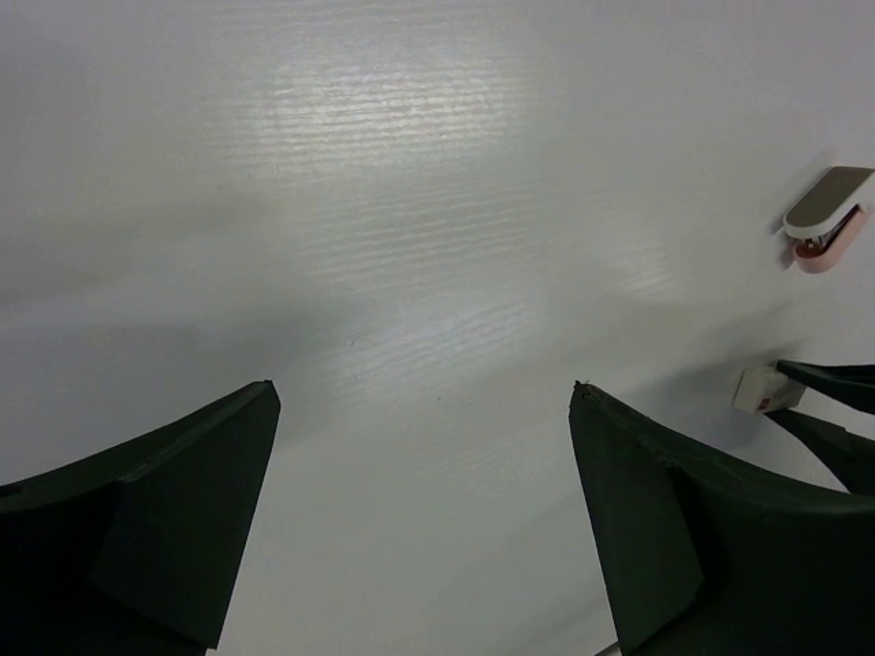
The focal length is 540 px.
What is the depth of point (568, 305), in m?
0.277
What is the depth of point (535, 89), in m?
0.230
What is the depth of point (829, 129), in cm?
32.9
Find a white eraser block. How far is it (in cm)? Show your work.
Location: (767, 390)
Edges: (763, 411), (776, 372)
Apparent size = √((776 - 763)² + (411 - 372)²) = 41 px
Real size ≈ 2.9 cm
Distance from the camera = focal length × real size / apparent size = 540 × 2.9 / 41 = 38.2 cm
